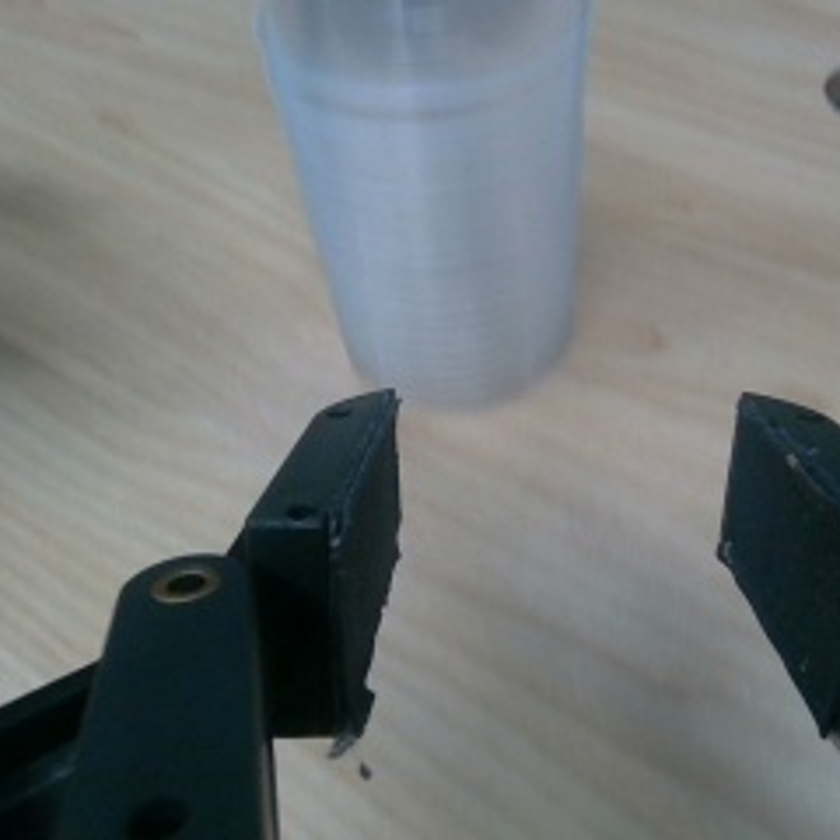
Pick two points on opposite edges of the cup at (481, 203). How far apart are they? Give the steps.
Actual size ≈ 6.6 cm
Opposite edges: (306, 203), (579, 203)
Size in the image = 579 - 306 = 273 px
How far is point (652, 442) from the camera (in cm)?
21.2
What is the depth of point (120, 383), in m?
0.232
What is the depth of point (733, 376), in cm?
22.4
